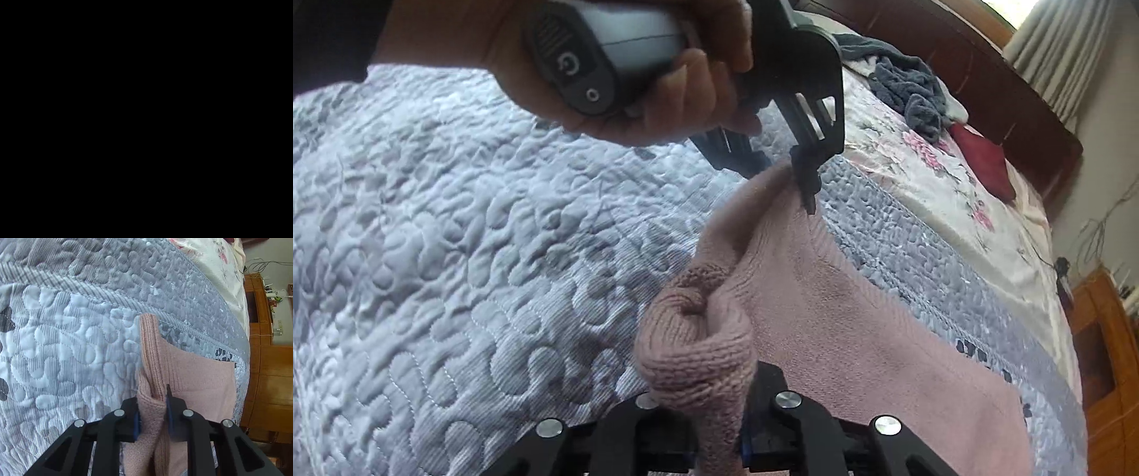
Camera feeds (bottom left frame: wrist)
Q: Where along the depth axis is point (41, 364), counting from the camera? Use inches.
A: The camera is 3.4in from point (41, 364).
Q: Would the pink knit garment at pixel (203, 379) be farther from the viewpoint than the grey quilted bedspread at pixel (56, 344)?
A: yes
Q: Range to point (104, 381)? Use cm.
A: 13.1cm or so.
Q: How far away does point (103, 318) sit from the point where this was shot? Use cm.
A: It's roughly 12.8cm from the lens.
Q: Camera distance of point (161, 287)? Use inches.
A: That's 7.4in.
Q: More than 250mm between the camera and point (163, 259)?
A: no
